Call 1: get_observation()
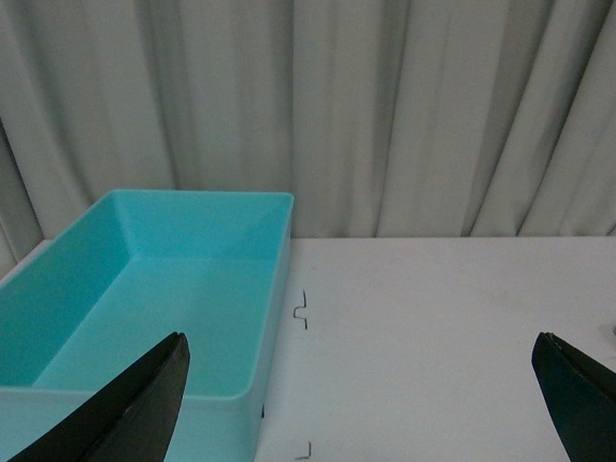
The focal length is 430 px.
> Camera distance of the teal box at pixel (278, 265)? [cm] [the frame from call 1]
40.9
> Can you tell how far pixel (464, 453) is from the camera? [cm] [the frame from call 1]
35.2
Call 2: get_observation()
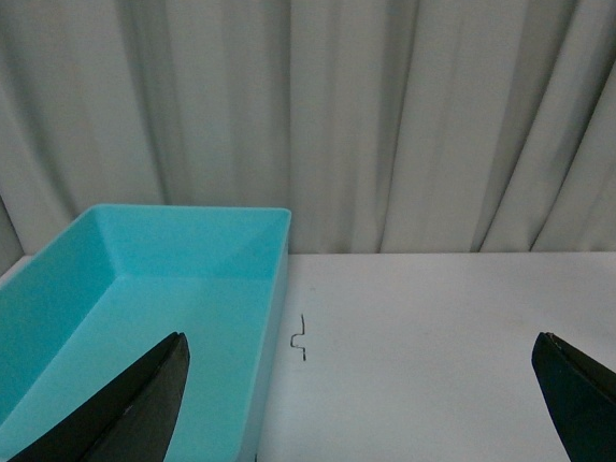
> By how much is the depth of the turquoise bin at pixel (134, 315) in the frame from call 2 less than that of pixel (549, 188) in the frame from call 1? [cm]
7.7
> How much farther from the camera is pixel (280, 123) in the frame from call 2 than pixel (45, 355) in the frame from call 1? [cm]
9.5
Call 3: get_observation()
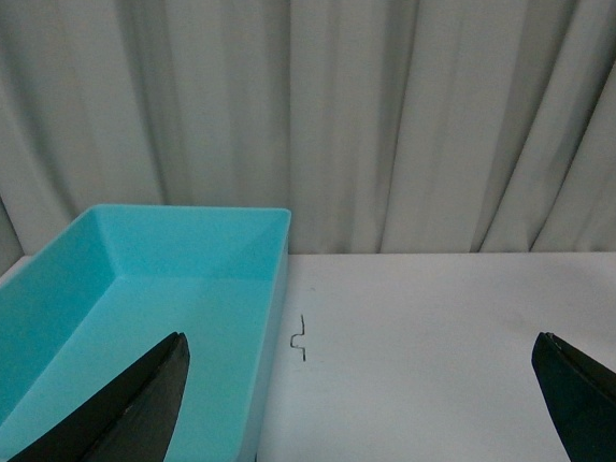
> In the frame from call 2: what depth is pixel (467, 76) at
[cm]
47.7
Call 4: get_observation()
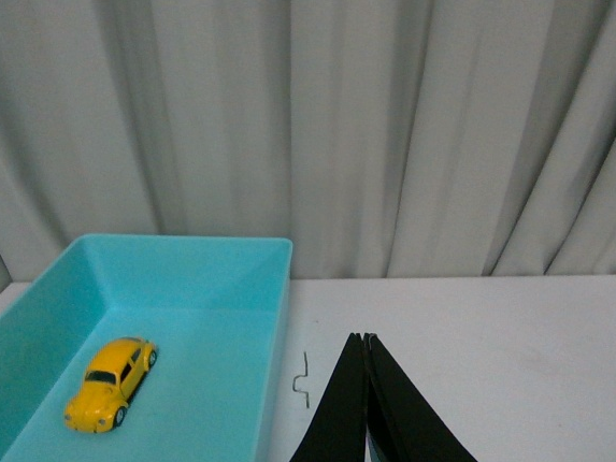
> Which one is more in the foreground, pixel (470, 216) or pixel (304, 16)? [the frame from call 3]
pixel (304, 16)
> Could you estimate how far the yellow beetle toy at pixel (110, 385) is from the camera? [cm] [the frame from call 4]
38.3
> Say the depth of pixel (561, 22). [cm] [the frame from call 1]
46.4
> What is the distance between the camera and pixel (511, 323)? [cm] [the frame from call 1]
49.2
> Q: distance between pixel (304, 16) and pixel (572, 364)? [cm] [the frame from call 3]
43.9
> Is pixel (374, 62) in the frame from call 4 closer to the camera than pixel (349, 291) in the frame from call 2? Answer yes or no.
yes
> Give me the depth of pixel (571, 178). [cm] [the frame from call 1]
56.2
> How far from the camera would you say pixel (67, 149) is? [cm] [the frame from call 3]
52.9
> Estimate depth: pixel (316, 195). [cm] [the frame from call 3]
56.3
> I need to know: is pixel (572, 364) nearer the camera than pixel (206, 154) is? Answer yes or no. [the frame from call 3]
yes
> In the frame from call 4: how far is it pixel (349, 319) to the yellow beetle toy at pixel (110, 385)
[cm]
26.8
